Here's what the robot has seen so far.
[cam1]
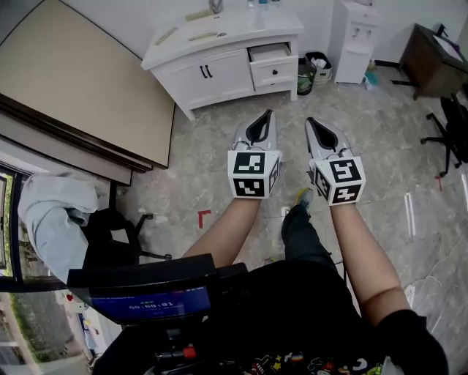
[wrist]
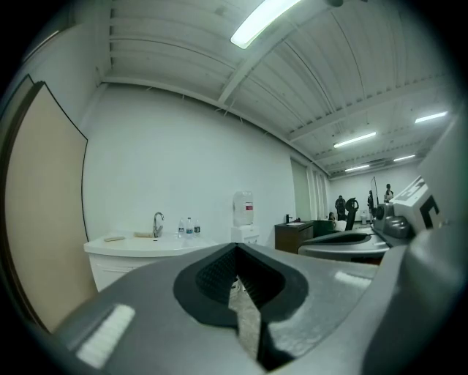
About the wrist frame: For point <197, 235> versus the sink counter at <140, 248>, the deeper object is point <197, 235>.
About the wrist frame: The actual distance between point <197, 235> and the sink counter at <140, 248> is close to 0.61 m.
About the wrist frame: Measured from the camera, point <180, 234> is 1.07 m away.
